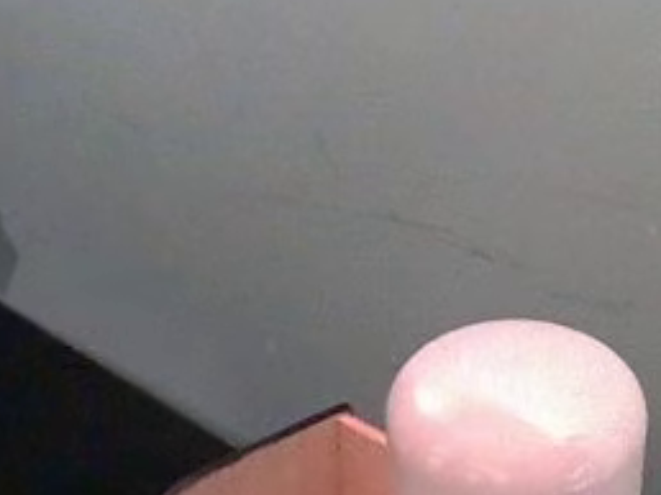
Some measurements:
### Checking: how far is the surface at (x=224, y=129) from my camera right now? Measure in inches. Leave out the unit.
22.2

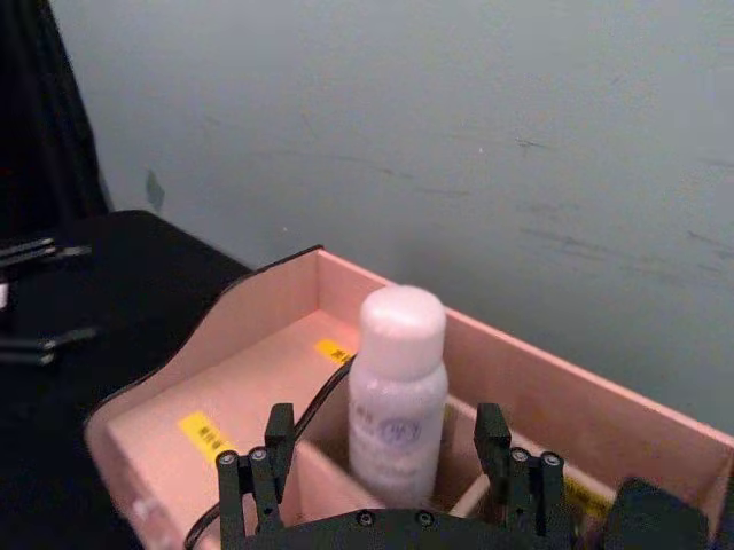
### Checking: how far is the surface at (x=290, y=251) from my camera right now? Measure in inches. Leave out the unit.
21.3

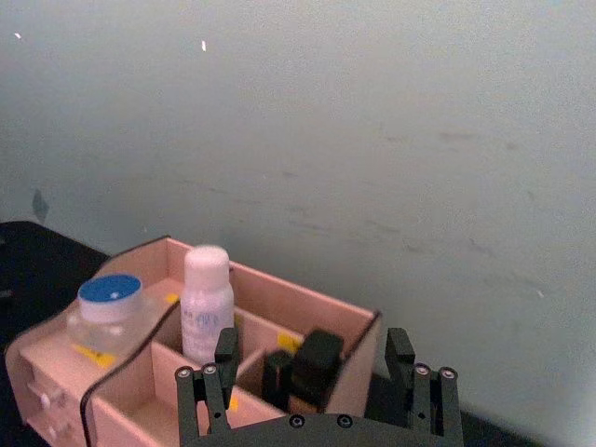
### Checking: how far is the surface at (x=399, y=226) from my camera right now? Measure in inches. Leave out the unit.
15.4

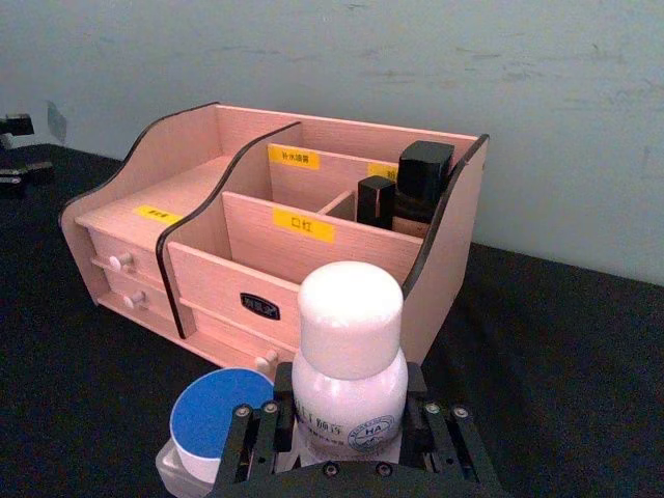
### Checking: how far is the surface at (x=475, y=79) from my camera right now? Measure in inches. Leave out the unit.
14.7

